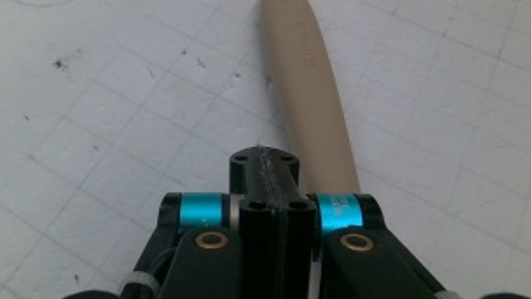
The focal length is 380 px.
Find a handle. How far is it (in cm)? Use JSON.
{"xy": [299, 67], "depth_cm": 14.4}
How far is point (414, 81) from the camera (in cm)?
15.9
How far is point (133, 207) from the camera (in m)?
0.135
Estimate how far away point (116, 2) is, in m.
0.174
